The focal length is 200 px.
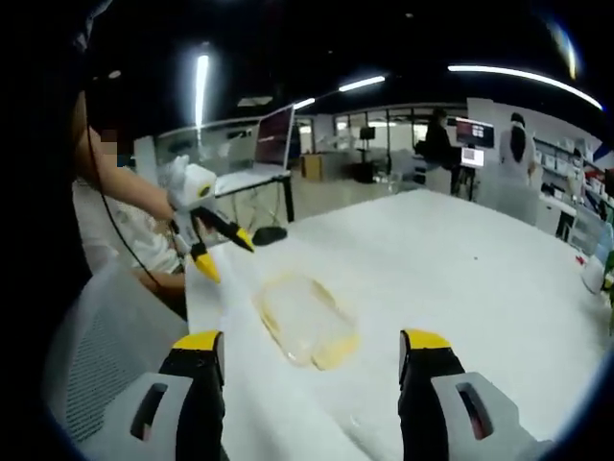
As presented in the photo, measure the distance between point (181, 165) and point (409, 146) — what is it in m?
4.822

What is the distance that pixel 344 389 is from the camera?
0.183 metres

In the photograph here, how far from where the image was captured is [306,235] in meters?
0.559

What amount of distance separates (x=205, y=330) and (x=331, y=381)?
0.206 m

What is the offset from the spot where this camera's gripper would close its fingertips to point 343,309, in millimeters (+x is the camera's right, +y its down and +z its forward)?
(42, 60, 176)

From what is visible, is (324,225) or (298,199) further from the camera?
(298,199)

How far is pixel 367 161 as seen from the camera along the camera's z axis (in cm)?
437.4

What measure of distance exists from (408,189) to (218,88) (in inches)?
158.46

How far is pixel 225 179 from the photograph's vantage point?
2.420 ft

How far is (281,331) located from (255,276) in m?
0.160

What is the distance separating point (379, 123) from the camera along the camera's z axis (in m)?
4.075

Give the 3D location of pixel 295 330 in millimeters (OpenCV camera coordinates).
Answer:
(-22, 137, 272)

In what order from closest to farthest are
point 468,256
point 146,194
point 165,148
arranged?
point 146,194 → point 468,256 → point 165,148

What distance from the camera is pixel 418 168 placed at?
2859 mm

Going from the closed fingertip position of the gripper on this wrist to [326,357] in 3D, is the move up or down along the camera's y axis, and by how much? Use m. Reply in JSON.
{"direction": "down", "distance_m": 0.099}

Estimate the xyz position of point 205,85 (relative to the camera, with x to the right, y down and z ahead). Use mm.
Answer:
(-2008, -2890, 2708)

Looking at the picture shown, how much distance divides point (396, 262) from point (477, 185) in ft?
11.644

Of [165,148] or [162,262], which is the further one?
[165,148]

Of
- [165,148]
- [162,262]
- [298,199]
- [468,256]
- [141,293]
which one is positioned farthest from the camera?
[165,148]

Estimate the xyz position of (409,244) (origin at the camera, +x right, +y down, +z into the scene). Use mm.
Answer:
(251, 20, 475)

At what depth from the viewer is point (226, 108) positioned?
12.648 ft

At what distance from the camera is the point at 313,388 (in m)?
0.187

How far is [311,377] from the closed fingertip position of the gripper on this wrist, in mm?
136

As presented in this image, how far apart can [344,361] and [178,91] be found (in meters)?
4.626

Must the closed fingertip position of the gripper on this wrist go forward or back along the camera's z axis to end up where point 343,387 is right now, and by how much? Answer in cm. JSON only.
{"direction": "forward", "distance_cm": 5.8}

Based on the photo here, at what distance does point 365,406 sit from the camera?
0.158 m

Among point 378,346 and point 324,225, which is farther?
point 324,225
